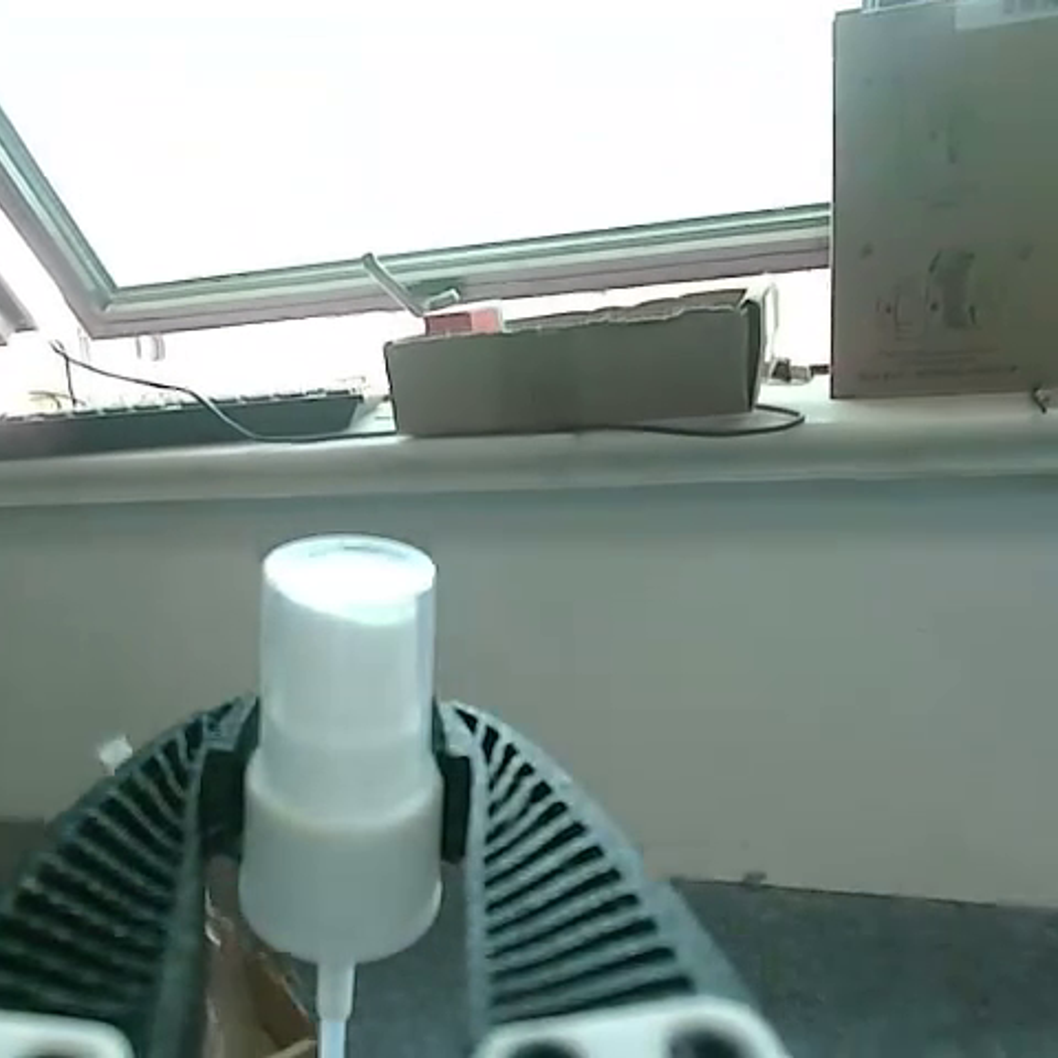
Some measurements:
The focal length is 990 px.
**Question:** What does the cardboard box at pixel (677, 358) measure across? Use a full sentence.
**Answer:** The cardboard box at pixel (677, 358) is approximately 5.2 centimetres in width.

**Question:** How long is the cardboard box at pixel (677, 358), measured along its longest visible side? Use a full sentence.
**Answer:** A ruler laid along the cardboard box at pixel (677, 358) would read about 17.6 centimetres.

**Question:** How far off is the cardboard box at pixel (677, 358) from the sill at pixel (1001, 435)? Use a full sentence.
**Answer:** The distance from the sill at pixel (1001, 435) to the cardboard box at pixel (677, 358) is 13.7 centimetres.

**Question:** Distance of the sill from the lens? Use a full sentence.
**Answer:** The distance between the camera and the sill comes out to 42.3 centimetres.

